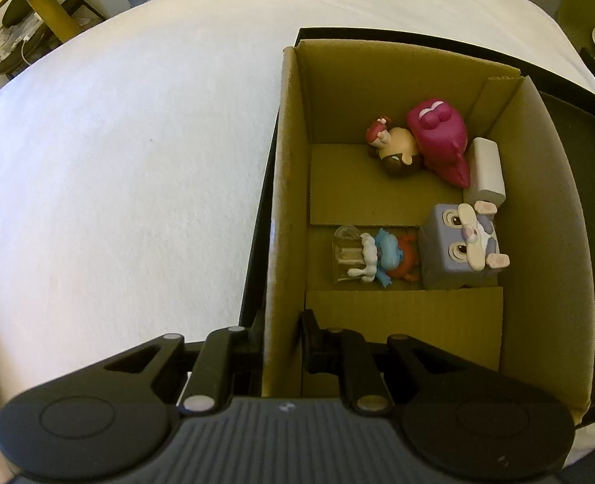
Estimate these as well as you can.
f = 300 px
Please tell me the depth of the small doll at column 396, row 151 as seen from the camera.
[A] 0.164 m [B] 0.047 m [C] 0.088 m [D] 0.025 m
A
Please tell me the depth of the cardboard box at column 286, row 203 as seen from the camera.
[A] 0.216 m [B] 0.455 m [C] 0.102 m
C
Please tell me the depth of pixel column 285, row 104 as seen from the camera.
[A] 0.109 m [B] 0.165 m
A
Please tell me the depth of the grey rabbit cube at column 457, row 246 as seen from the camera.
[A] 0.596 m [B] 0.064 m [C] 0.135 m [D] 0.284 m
C
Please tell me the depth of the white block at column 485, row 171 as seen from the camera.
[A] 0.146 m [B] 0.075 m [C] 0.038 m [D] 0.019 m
A
